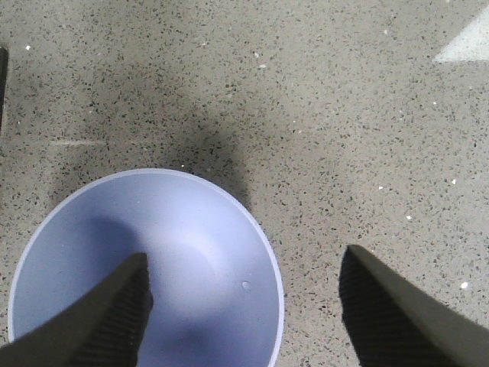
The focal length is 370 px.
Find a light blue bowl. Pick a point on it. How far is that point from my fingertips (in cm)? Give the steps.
Where the fingertips would meet: at (249, 277), depth ≈ 11.7 cm
Light blue bowl: at (216, 316), depth ≈ 25.0 cm
Forward = object depth − fingertip depth = 25.0 − 11.7 = 13.3 cm
Right of the fingertips ≈ -2.1 cm
Down from the fingertips ≈ 6.2 cm
Straight-line distance = √(forward² + right² + down²) = √(13.3² + (-2.1)² + 6.2²) = 14.8 cm
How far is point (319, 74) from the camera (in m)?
0.301
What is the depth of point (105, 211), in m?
0.242
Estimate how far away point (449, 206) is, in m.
0.281
